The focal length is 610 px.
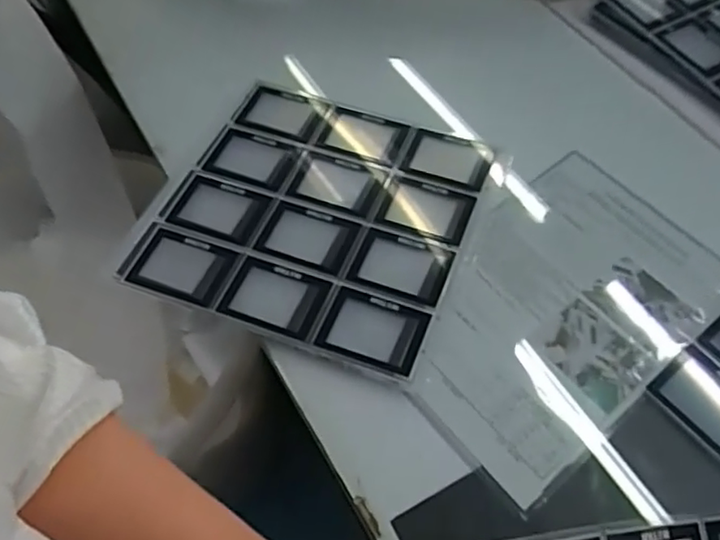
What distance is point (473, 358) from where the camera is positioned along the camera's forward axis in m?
0.513

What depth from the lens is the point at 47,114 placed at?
815 millimetres

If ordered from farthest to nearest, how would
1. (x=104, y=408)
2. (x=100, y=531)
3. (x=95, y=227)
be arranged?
(x=95, y=227) → (x=104, y=408) → (x=100, y=531)

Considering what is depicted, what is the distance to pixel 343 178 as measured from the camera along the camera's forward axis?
609mm

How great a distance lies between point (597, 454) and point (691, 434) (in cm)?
7.5

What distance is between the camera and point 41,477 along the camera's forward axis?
0.312 meters

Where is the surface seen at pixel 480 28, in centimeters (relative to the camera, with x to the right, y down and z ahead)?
(15.4, -30.9, 77.4)

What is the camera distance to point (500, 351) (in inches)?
20.14

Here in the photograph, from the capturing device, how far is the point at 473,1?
72.9 centimetres

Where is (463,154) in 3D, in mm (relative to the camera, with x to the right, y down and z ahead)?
(101, -112, 592)

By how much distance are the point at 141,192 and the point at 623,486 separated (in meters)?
0.794

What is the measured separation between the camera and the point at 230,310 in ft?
1.771

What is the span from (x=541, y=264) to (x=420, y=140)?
0.561 feet

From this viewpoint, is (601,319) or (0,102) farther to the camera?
(0,102)

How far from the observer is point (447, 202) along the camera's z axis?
1.893 feet

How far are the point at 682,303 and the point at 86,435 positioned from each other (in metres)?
0.464

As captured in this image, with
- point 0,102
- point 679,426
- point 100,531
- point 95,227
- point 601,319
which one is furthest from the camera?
point 95,227

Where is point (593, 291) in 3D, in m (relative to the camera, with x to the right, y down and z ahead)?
(0.210, 0.020, 0.537)

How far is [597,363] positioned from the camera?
500 millimetres

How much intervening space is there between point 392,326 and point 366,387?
0.057 m

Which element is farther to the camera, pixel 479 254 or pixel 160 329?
pixel 160 329

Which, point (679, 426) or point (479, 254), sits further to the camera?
point (479, 254)

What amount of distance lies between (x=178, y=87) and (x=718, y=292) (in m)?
0.955
